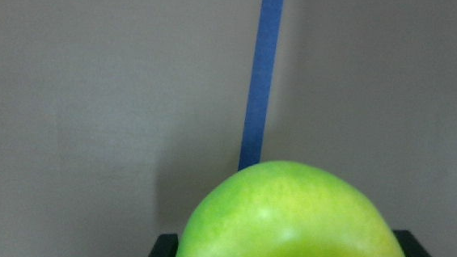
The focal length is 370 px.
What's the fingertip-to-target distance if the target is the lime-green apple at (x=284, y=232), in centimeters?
4.5
